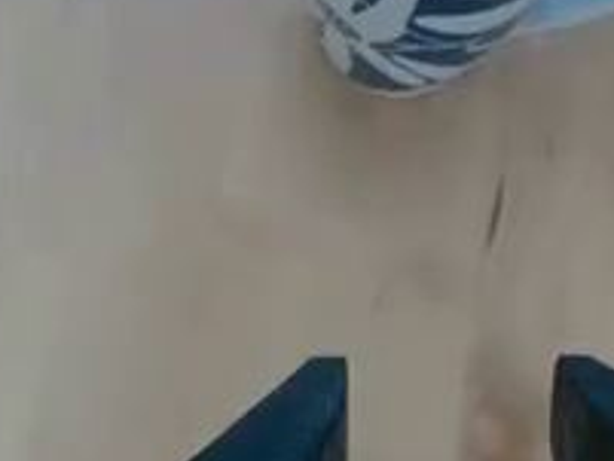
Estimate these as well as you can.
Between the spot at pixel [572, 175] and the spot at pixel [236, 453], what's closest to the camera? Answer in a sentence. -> Comparing the spot at pixel [572, 175] with the spot at pixel [236, 453], the nearer to the camera is the spot at pixel [236, 453].
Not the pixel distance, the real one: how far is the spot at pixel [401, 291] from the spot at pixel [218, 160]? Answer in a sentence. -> Going straight from the spot at pixel [401, 291] to the spot at pixel [218, 160] covers 8.0 cm.
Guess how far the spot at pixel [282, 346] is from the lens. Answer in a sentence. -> By my estimate, the spot at pixel [282, 346] is 33.6 cm from the camera.
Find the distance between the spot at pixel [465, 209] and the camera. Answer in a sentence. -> The camera sees the spot at pixel [465, 209] at a depth of 35.4 cm.
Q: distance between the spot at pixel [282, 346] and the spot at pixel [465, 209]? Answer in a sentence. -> The actual distance between the spot at pixel [282, 346] and the spot at pixel [465, 209] is close to 8.2 cm.
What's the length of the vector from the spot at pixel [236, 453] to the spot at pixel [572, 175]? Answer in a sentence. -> The distance of the spot at pixel [236, 453] from the spot at pixel [572, 175] is about 30.1 cm.
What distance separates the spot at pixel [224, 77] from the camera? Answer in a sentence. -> Along the camera's viewing axis, the spot at pixel [224, 77] is 36.2 cm out.
